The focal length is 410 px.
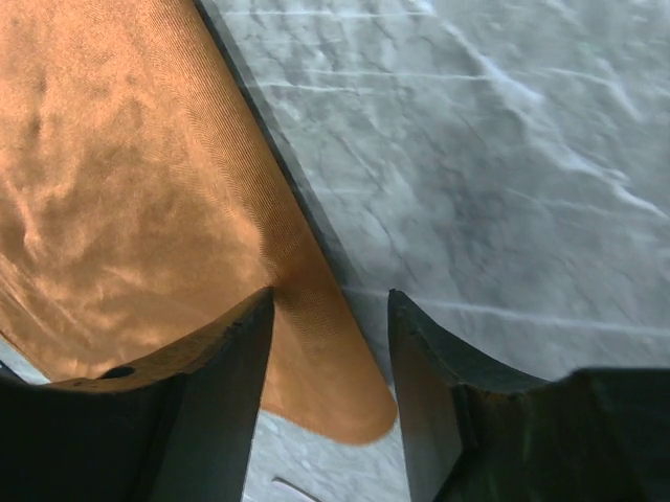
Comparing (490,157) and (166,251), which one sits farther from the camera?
(166,251)

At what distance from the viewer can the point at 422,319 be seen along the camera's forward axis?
0.363 feet

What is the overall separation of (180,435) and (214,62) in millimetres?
102

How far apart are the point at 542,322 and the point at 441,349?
0.076 metres

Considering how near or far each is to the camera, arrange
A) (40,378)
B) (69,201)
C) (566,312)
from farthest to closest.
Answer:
(40,378) → (69,201) → (566,312)

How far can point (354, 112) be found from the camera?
0.399ft

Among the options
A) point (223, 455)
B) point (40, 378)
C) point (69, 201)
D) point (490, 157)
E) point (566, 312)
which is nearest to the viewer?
point (223, 455)

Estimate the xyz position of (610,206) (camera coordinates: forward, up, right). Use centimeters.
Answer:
(11.8, 1.2, 7.7)

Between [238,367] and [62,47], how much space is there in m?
0.120

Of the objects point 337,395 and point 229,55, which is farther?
point 337,395

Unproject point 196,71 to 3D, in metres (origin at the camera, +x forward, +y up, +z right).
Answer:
(0.123, 0.053, -0.044)

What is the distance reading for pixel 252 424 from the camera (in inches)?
4.67

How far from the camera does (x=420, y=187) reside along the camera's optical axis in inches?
5.11

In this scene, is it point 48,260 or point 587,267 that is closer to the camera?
point 587,267

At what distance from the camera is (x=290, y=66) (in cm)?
11.9

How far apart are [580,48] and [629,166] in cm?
3.5

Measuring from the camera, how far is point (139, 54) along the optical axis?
12.5 cm

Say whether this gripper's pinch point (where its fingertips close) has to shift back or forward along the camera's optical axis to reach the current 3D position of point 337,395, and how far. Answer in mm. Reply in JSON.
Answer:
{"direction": "forward", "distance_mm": 30}

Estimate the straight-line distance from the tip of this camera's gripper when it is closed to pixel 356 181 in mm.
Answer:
44

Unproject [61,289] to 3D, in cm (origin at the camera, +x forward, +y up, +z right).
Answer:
(21.2, -2.1, -14.7)

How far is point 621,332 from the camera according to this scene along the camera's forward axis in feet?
0.460

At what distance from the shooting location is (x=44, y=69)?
0.141 metres

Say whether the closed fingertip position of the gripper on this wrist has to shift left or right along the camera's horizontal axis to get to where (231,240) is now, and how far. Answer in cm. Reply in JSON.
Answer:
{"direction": "left", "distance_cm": 3.7}

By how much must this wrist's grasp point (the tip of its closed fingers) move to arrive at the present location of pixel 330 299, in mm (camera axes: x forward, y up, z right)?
(10, -1, 0)

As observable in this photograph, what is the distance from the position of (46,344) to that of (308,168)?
0.726 ft

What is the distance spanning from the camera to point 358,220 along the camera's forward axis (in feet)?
0.467

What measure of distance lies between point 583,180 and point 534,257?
0.029 meters
